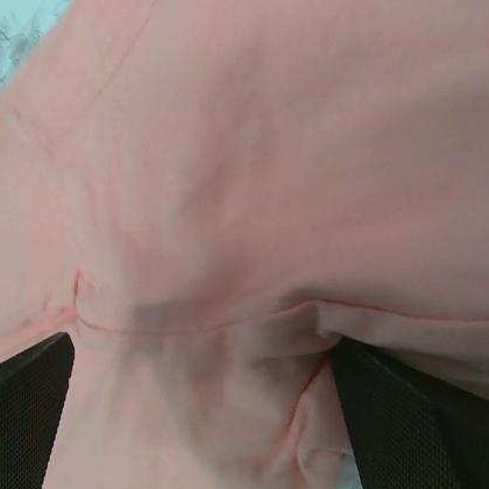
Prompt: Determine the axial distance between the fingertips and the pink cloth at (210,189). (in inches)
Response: 1.6 inches.

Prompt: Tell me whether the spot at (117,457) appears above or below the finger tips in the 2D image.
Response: Below.

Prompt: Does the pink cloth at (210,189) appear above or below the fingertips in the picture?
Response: Above.

